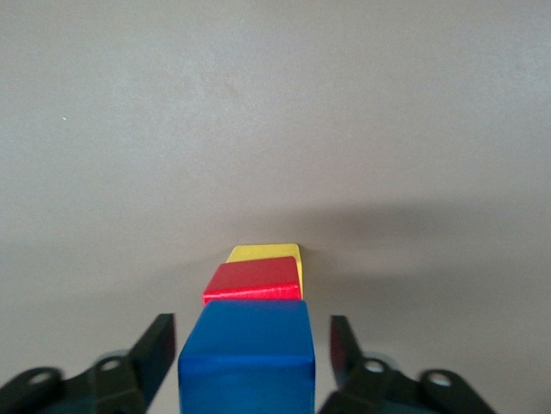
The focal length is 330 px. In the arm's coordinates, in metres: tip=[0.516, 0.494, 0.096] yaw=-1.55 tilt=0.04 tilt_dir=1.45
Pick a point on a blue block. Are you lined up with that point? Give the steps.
Blue block: pixel (247, 361)
Spot straight below the gripper: (255, 329)
Gap right in the image ~ 0.001 m
Gap up in the image ~ 0.011 m (measured parallel to the ground, though from here the point appears below the landing spot)
Image right, in the arm's axes = (cos(yaw), sin(yaw)) = (cos(-1.55), sin(-1.55)) = (0.021, -1.000)
Image up, in the arm's axes = (-sin(yaw), cos(yaw)) = (1.000, 0.021)
Move = gap right * image right + gap up * image up = 0.001 * (0.021, -1.000) + 0.011 * (1.000, 0.021) = (0.011, -0.001) m
Goal = tip + move = (0.516, 0.494) + (0.011, -0.001) = (0.527, 0.493) m
Distance to move = sqrt(0.011**2 + (-0.001)**2) = 0.011 m
Lined up (within 0.02 m)? 0.011 < 0.02, so yes
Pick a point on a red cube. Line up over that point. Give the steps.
Red cube: pixel (263, 279)
Spot straight below the gripper: (255, 329)
Gap right in the image ~ 0.002 m
Gap up in the image ~ 0.021 m
Image right, in the arm's axes = (cos(yaw), sin(yaw)) = (cos(-1.55), sin(-1.55)) = (0.021, -1.000)
Image up, in the arm's axes = (-sin(yaw), cos(yaw)) = (1.000, 0.021)
Move = gap right * image right + gap up * image up = 0.002 * (0.021, -1.000) + 0.021 * (1.000, 0.021) = (0.021, -0.002) m
Goal = tip + move = (0.516, 0.494) + (0.021, -0.002) = (0.537, 0.492) m
Distance to move = sqrt(0.021**2 + (-0.002)**2) = 0.021 m
Already lined up (within 0.02 m)? 0.021 >= 0.02, so no
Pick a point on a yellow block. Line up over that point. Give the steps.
Yellow block: pixel (247, 252)
Spot straight below the gripper: (255, 329)
Gap right in the image ~ -0.014 m
Gap up in the image ~ 0.019 m
Image right, in the arm's axes = (cos(yaw), sin(yaw)) = (cos(-1.55), sin(-1.55)) = (0.021, -1.000)
Image up, in the arm's axes = (-sin(yaw), cos(yaw)) = (1.000, 0.021)
Move = gap right * image right + gap up * image up = -0.014 * (0.021, -1.000) + 0.019 * (1.000, 0.021) = (0.019, 0.014) m
Goal = tip + move = (0.516, 0.494) + (0.019, 0.014) = (0.535, 0.508) m
Distance to move = sqrt(0.019**2 + 0.014**2) = 0.024 m
Already lined up (within 0.02 m)? 0.024 >= 0.02, so no
